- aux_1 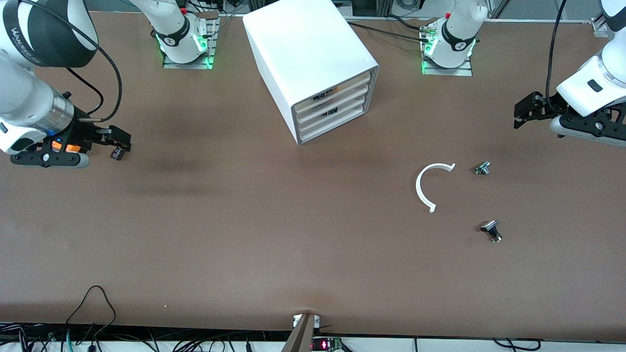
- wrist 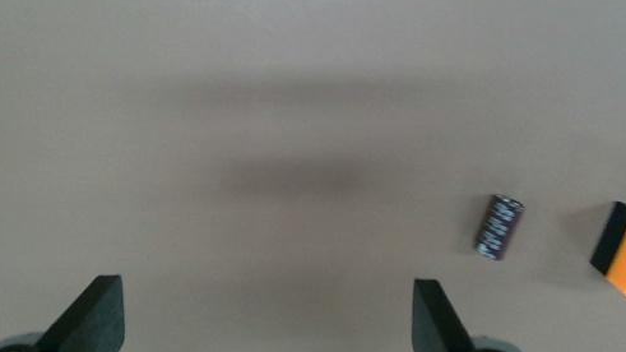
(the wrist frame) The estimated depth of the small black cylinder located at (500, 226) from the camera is 19.3 in.
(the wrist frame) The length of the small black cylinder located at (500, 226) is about 2.6 in.
